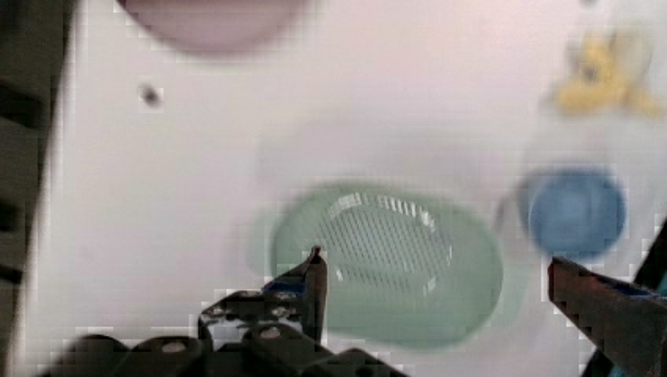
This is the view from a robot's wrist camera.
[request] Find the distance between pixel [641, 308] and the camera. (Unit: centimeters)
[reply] 12.2
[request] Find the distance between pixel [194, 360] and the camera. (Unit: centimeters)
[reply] 9.3
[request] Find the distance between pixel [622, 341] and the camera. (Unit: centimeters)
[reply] 13.0
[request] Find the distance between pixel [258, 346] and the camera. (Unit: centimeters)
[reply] 9.8
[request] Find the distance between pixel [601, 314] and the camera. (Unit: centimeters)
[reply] 14.1
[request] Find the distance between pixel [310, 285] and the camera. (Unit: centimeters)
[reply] 13.1
